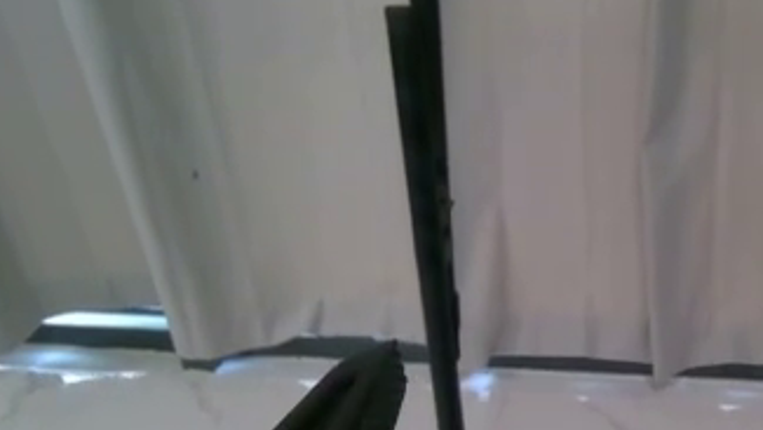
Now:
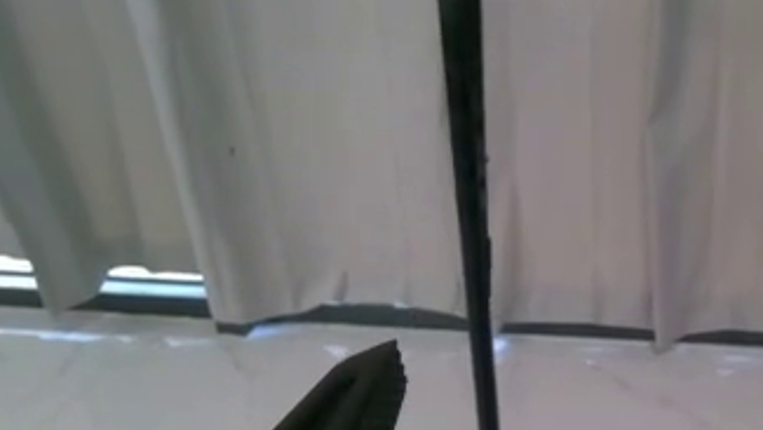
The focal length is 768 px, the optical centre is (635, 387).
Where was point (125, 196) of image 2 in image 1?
[80, 223]
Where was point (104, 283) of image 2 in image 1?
[49, 315]
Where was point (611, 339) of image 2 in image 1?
[606, 373]
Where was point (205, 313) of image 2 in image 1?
[169, 347]
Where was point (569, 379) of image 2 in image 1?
[559, 420]
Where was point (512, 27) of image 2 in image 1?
[495, 39]
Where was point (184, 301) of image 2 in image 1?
[145, 333]
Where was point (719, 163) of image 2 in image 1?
[721, 184]
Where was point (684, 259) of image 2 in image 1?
[684, 288]
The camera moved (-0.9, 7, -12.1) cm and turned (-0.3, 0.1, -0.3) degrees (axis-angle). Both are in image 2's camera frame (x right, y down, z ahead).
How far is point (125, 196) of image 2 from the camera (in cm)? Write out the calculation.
Match in image 1: (80, 223)
Lens distortion: too large to triangulate
Depth ≈ 158.6 cm
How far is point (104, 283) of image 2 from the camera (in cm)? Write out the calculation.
Match in image 1: (49, 315)
Lens distortion: too large to triangulate
Depth ≈ 168.7 cm
